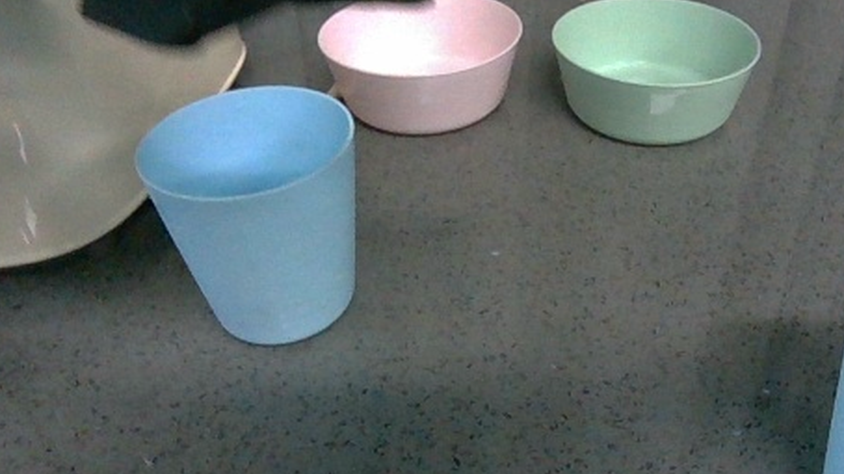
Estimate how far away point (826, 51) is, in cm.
52.2
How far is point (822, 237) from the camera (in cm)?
34.8
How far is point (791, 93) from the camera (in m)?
0.467
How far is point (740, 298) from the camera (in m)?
0.313
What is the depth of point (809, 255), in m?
0.339
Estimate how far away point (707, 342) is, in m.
0.295
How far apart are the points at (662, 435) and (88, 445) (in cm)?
20.3
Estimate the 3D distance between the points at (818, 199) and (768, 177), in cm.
2.8
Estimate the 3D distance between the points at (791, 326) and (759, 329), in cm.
1.4
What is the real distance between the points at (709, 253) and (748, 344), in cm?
5.5
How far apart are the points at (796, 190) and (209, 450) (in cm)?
29.6
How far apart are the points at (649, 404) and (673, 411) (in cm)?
0.9
